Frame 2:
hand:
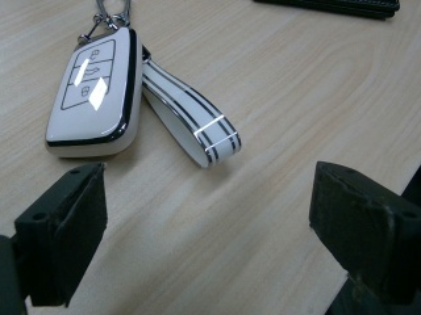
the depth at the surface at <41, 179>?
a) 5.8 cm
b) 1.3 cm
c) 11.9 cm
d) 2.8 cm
c) 11.9 cm
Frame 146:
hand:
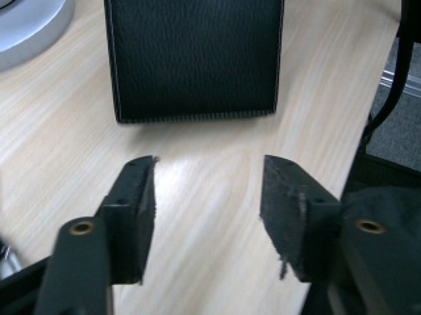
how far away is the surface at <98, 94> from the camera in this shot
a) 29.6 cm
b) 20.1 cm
b) 20.1 cm
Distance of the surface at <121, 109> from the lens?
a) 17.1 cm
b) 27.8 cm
a) 17.1 cm
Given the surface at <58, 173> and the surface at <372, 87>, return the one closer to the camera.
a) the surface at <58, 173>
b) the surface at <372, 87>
a) the surface at <58, 173>
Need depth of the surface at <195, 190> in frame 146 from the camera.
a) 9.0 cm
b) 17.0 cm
b) 17.0 cm
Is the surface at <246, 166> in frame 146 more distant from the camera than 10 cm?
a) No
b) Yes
b) Yes
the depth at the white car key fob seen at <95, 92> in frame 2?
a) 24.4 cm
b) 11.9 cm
b) 11.9 cm
